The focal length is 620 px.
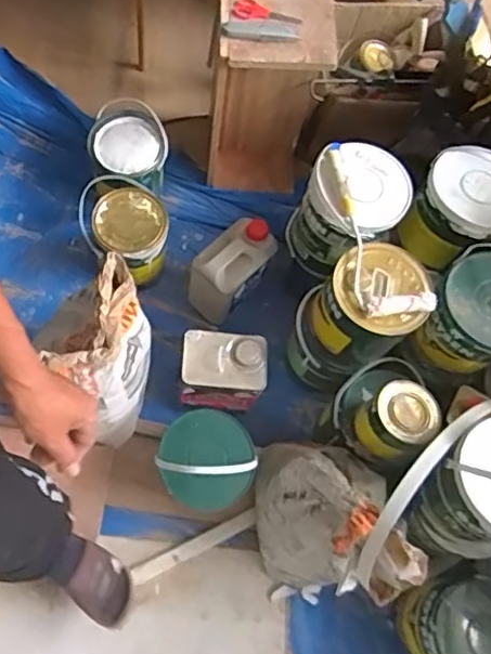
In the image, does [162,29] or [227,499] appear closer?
[227,499]

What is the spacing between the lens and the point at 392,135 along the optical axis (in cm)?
149.4

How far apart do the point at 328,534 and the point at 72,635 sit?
649 mm

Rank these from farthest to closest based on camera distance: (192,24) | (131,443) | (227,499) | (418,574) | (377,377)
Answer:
1. (192,24)
2. (131,443)
3. (377,377)
4. (227,499)
5. (418,574)

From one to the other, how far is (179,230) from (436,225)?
0.692 metres

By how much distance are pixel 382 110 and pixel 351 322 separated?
0.643 m

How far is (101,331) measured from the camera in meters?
1.029

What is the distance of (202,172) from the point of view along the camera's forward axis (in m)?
1.737

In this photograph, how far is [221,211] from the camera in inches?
65.94

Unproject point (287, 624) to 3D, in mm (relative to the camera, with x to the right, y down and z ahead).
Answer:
(79, 620, 1384)

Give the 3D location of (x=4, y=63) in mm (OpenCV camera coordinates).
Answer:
(-718, -791, 1713)

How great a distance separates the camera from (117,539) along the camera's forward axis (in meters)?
1.315

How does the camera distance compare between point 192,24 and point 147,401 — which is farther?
point 192,24

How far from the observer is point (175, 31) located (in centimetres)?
192.5

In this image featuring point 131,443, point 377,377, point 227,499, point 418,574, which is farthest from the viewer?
point 131,443

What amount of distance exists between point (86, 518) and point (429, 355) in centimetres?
76.1

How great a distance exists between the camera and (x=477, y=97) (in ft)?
4.404

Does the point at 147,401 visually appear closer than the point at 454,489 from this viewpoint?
No

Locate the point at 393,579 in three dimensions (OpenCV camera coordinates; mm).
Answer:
(220, 384, 1029)

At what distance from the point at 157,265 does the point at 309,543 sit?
80.2 cm

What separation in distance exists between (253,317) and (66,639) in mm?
837

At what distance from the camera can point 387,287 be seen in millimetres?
1109

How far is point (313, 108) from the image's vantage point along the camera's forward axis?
1.543m
